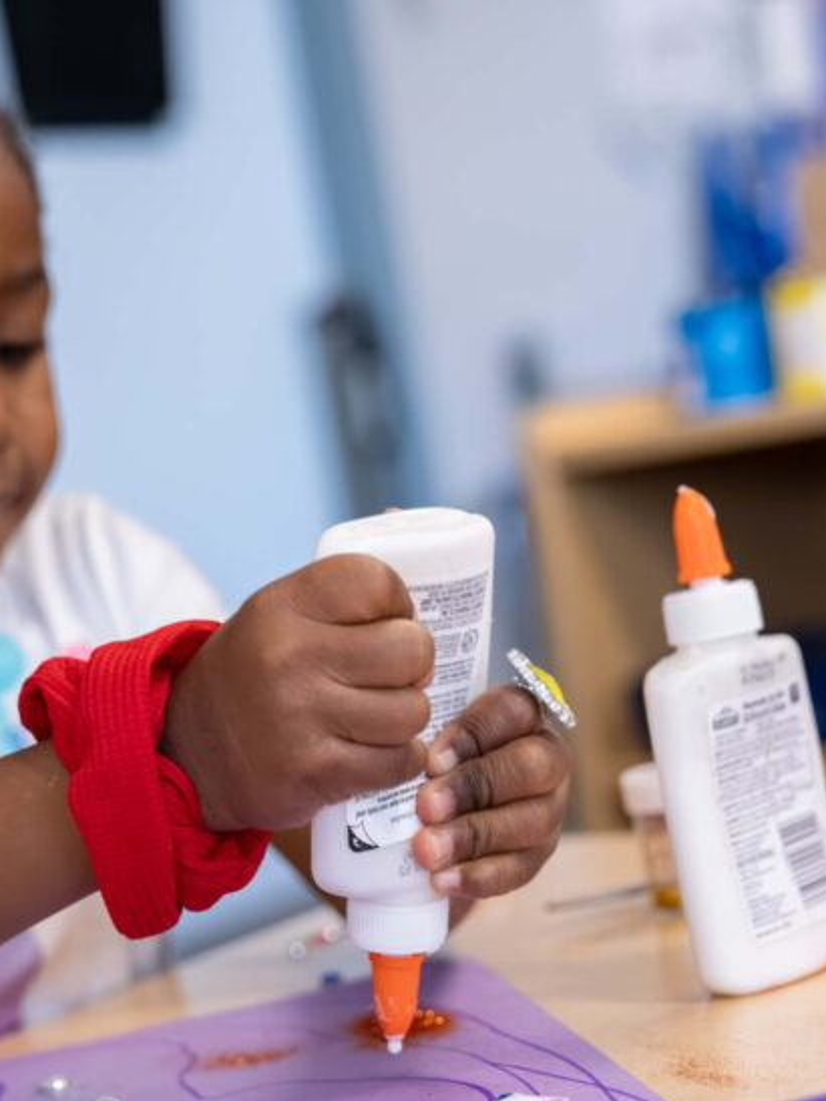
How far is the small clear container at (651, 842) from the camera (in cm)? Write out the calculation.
Edges: (636, 764), (661, 908)
Actual size ~ 6.7 cm
Apparent size = sqrt((661 - 636)**2 + (908 - 764)**2) = 146 px
Focal length ~ 1790 px
Distance from the camera = focal length * actual size / apparent size = 1790 * 6.7 / 146 = 82.1 cm
